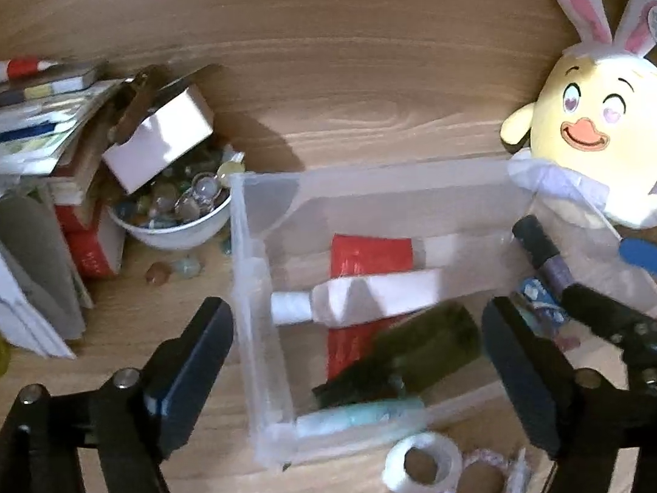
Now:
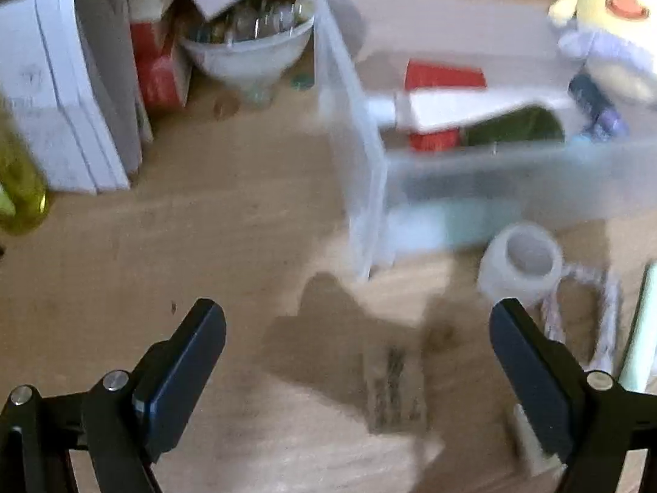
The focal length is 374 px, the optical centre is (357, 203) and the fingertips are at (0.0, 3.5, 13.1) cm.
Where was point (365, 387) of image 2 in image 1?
out of view
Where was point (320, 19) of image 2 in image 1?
[234, 207]
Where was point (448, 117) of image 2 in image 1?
[365, 314]
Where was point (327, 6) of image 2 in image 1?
[242, 192]
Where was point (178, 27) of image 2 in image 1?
[105, 196]
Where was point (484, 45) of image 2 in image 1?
[418, 206]
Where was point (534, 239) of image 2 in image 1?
[431, 451]
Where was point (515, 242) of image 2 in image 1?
[412, 456]
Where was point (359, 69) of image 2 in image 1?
[277, 250]
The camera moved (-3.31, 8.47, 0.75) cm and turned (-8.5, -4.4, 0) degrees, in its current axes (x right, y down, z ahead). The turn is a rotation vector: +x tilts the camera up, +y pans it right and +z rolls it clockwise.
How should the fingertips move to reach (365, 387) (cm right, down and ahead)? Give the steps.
Match in image 1: out of view, so can't triangulate
Depth ≈ 14.4 cm
Right of the camera ≈ 0.3 cm
Down from the camera ≈ 7.7 cm
Offset = (right, down, depth) - fingertips = (0.3, 7.7, 14.4) - (0.0, 3.5, 13.1) = (0.3, 4.2, 1.3) cm
Between the fingers? no
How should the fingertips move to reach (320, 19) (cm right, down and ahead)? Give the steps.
Match in image 1: (234, 207)
Lens distortion: too large to triangulate
Depth ≈ 19.6 cm
Right of the camera ≈ -2.1 cm
Down from the camera ≈ -10.6 cm
Offset = (right, down, depth) - fingertips = (-2.1, -10.6, 19.6) - (0.0, 3.5, 13.1) = (-2.1, -14.1, 6.5) cm
Between the fingers? no
